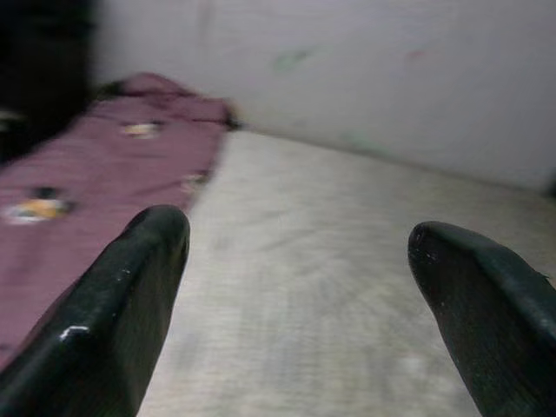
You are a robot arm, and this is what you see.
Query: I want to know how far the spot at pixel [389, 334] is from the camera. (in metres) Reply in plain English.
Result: The spot at pixel [389, 334] has a depth from the camera of 0.63 metres.
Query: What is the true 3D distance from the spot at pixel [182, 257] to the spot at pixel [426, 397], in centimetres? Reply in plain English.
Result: The vector from the spot at pixel [182, 257] to the spot at pixel [426, 397] has a length of 57 centimetres.
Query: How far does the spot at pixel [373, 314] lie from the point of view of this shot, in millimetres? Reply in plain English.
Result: The camera sees the spot at pixel [373, 314] at a depth of 661 millimetres.
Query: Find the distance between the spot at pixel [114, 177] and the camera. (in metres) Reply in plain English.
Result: The spot at pixel [114, 177] has a depth from the camera of 0.85 metres.
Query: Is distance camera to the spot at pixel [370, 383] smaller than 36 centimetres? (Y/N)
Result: N
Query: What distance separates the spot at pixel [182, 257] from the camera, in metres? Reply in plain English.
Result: Measured from the camera, the spot at pixel [182, 257] is 0.10 metres away.
